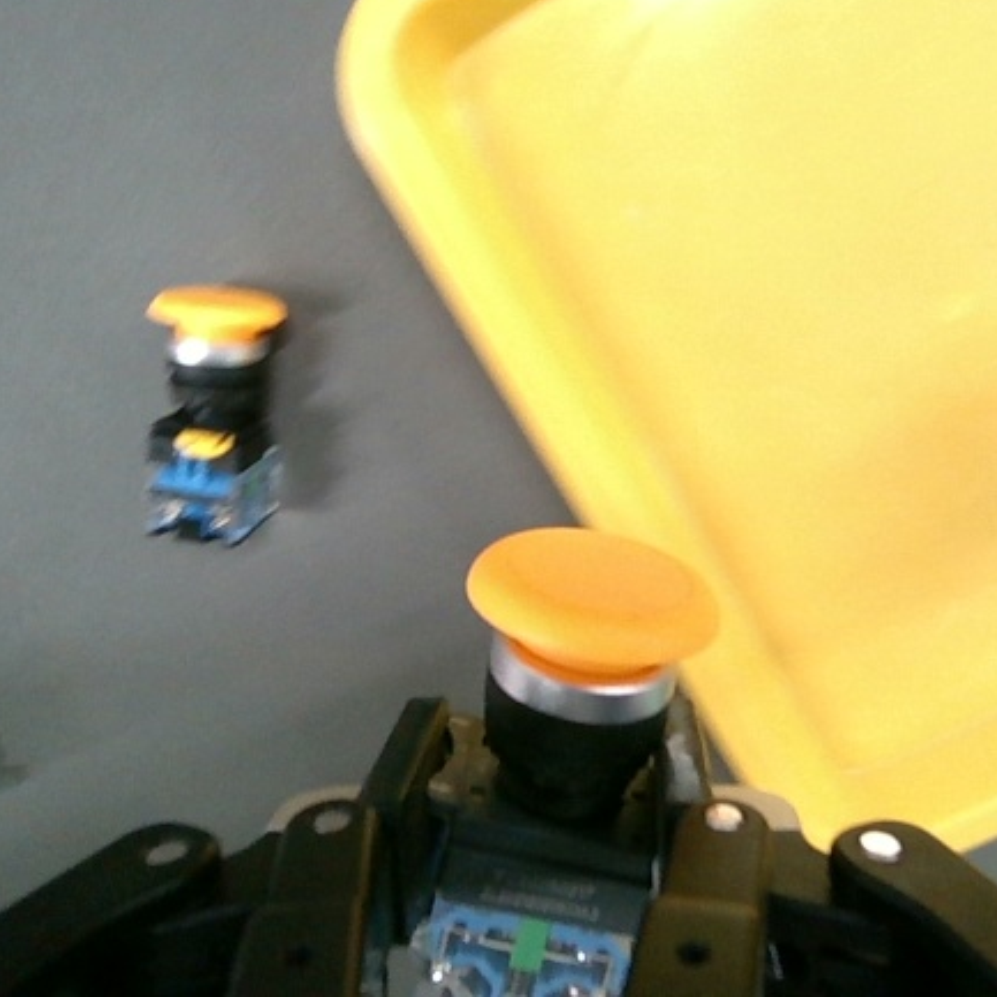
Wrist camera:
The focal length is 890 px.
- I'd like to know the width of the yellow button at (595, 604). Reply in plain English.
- Something like 38mm.
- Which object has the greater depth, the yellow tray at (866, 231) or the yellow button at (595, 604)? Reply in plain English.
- It would be the yellow tray.
